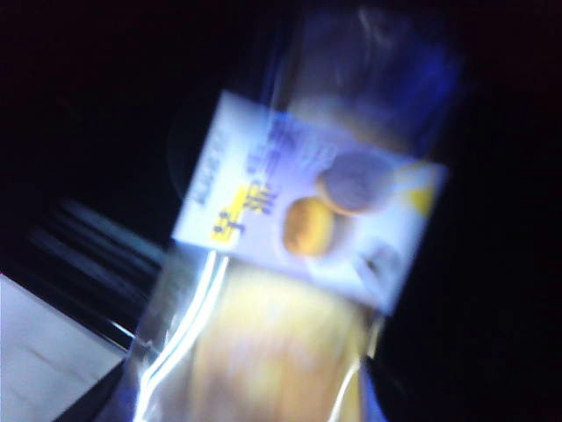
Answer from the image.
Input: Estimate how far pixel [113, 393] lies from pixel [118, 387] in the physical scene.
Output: 0.1 inches.
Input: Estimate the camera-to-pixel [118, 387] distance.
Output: 3.6 inches.
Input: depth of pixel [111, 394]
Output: 3.4 inches.
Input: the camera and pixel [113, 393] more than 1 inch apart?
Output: Yes.
